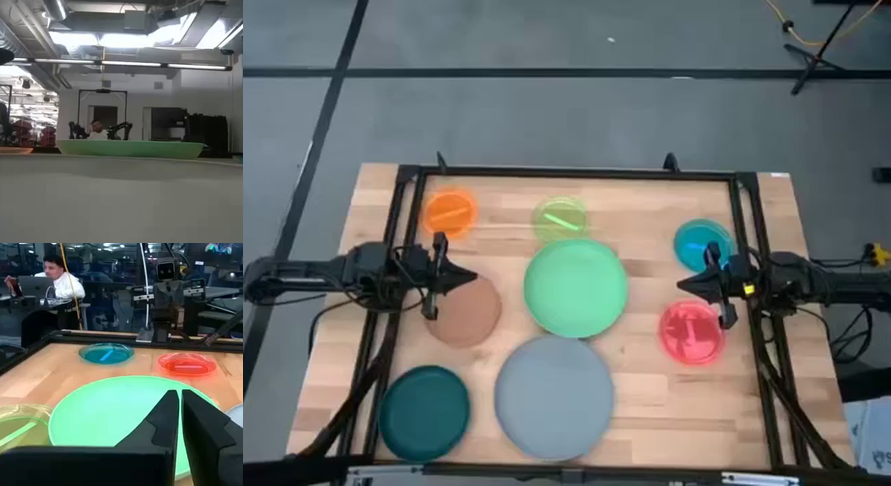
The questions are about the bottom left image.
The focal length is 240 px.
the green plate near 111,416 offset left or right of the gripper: left: 3.5 inches
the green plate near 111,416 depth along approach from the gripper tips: 9.8 inches
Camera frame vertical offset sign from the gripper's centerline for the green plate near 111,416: down
